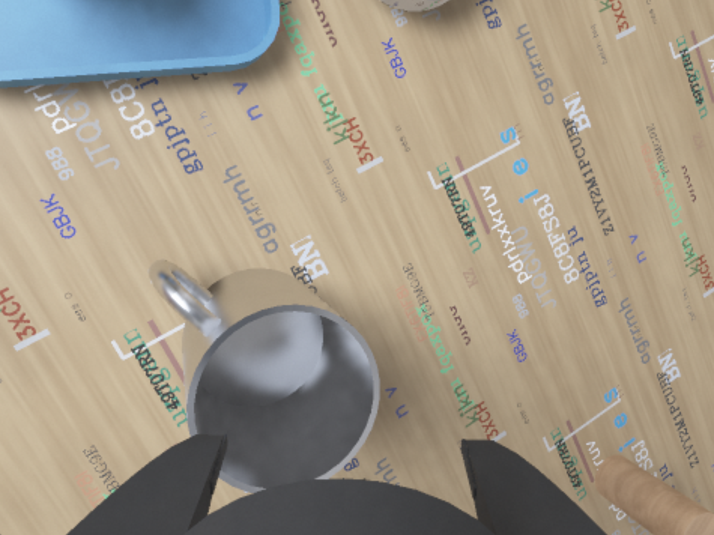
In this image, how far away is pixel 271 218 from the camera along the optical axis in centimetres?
33.8

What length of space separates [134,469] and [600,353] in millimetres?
322

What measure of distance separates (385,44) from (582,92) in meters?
0.147

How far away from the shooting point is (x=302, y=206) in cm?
34.3

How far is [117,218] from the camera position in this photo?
12.29 inches

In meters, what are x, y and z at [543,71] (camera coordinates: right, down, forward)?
(0.125, -0.133, 0.378)

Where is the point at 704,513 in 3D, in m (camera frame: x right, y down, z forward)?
(0.217, 0.152, 0.376)

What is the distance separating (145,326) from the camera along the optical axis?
32.7cm

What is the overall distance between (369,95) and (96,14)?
0.508 feet

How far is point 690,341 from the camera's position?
456 millimetres

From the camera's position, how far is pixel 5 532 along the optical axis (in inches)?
12.70

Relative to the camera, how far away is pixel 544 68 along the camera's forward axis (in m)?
0.378

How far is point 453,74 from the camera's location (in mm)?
358
